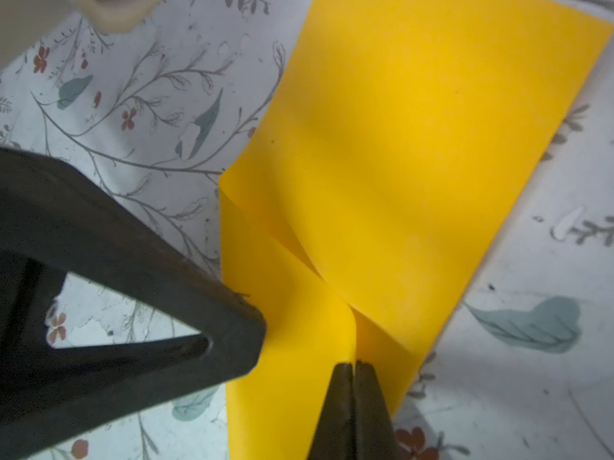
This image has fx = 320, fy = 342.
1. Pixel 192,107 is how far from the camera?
15.2 cm
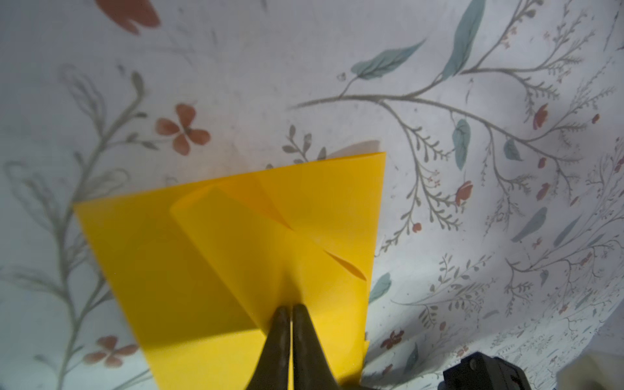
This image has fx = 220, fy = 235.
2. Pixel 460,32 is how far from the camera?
7.8 cm
